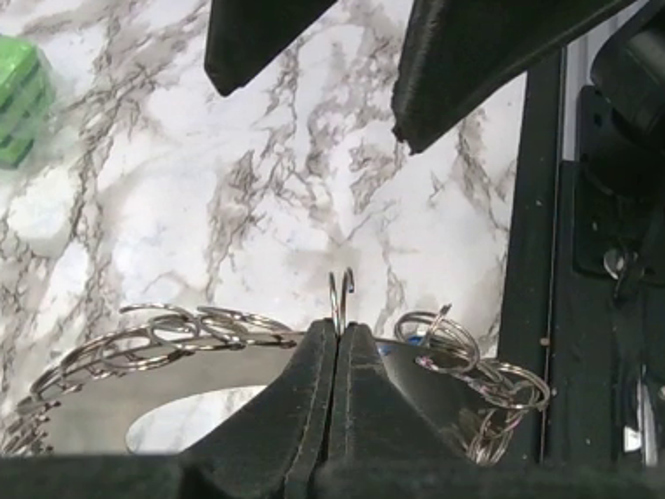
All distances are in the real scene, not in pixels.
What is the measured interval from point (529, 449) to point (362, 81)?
335mm

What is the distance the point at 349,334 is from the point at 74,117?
0.478 metres

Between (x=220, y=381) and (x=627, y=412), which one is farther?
(x=627, y=412)

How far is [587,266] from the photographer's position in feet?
1.595

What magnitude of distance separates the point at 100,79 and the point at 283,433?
0.547 m

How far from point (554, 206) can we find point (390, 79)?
181 millimetres

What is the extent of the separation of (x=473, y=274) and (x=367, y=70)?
22.0 cm

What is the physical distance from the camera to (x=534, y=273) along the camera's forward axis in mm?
493

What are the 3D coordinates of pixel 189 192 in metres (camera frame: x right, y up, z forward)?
(-0.105, 0.042, 0.513)

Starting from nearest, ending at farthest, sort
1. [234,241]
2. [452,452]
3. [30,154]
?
[452,452] < [234,241] < [30,154]

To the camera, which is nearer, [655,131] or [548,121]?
[655,131]

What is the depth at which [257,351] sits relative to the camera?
15.5cm

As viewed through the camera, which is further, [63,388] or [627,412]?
[627,412]

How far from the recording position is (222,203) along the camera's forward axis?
0.509 meters

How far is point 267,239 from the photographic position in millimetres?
493

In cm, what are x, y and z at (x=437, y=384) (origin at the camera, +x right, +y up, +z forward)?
(2.6, -3.4, 16.9)

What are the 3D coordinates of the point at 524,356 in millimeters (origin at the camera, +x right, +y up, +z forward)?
(130, -73, 456)

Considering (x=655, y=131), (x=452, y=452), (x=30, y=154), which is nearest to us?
(x=452, y=452)

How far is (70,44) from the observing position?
59.7cm

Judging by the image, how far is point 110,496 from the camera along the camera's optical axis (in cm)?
3.3

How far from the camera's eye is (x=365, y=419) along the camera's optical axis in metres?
0.090

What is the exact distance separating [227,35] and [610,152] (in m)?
0.370

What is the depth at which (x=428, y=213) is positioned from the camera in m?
0.514
